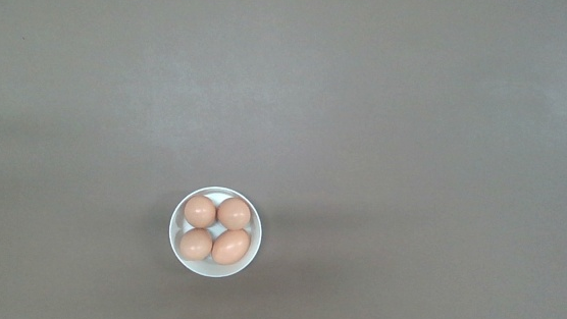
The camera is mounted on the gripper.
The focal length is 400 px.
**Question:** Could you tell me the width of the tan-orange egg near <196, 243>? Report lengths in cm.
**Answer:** 4.1 centimetres

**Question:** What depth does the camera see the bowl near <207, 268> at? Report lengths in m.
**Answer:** 0.521 metres

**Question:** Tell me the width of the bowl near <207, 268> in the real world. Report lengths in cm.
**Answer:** 12.0 centimetres

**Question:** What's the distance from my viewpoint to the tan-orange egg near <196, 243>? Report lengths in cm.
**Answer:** 50.7 centimetres

